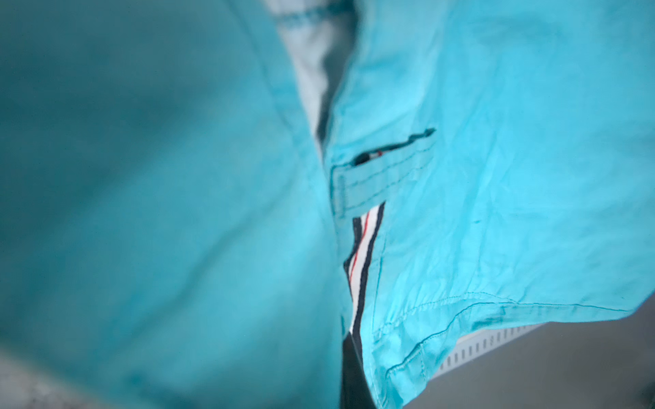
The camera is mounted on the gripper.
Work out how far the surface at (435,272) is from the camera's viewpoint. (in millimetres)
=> around 148 millimetres
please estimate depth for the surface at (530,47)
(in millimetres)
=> around 93 millimetres
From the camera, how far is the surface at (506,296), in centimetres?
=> around 17.4 centimetres
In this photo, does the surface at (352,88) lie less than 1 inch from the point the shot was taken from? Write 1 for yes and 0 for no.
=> 0
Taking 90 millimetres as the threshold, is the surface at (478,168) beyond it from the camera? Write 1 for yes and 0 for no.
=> 1
